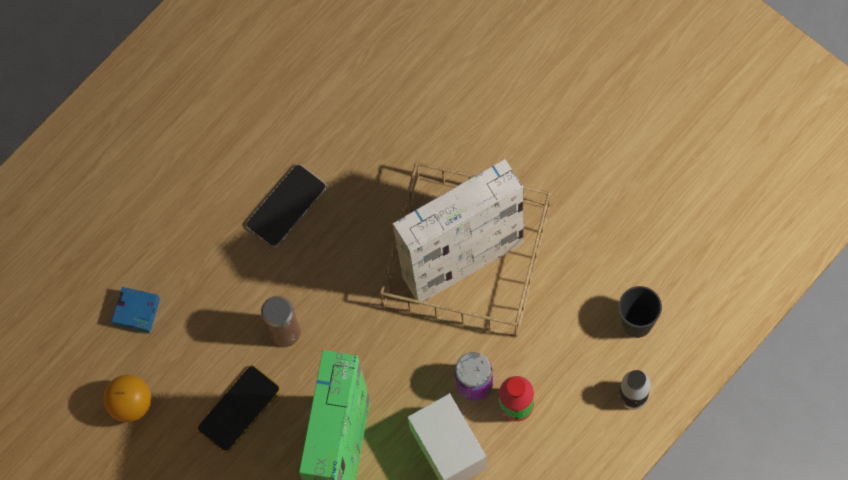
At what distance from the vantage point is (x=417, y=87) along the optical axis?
3928 millimetres

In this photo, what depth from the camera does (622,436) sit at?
3.721m

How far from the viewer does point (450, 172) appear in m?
3.798

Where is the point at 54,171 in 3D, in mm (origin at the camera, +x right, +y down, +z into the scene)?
(-641, -119, 3910)

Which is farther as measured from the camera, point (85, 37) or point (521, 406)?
point (85, 37)

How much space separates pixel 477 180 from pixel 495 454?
1.572ft

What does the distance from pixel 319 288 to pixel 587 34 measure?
0.651 meters

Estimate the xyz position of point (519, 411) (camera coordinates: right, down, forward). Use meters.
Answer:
(0.155, 0.279, 3.671)

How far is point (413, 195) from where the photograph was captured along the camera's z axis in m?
3.861

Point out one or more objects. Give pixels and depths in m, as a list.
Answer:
- phone [238, 408]: 3.757 m
- box [447, 441]: 3.636 m

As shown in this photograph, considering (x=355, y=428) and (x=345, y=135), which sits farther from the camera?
(x=345, y=135)

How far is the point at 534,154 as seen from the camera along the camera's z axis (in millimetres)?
3880

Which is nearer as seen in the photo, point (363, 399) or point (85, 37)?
point (363, 399)

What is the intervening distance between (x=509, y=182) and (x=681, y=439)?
126.2 cm

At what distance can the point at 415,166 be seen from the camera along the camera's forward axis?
3.802 meters

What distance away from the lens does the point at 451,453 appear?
363.0cm

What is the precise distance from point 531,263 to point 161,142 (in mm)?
691

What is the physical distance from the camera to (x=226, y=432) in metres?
3.746
